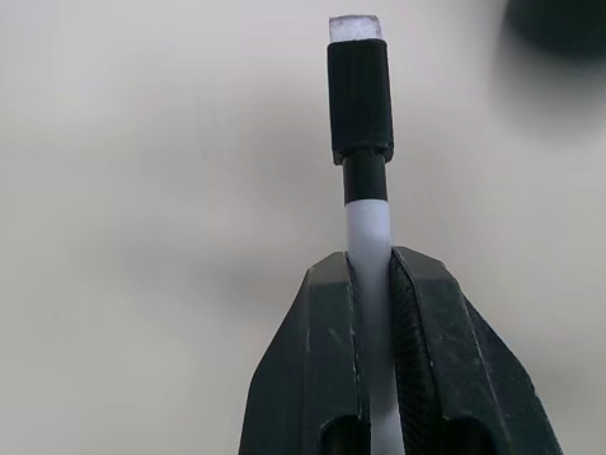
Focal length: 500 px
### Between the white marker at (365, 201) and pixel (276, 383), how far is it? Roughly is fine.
4cm

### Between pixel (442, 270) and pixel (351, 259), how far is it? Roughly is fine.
2cm

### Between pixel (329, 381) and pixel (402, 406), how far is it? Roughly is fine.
2cm

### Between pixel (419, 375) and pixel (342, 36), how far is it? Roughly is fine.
7cm

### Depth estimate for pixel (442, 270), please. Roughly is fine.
8cm

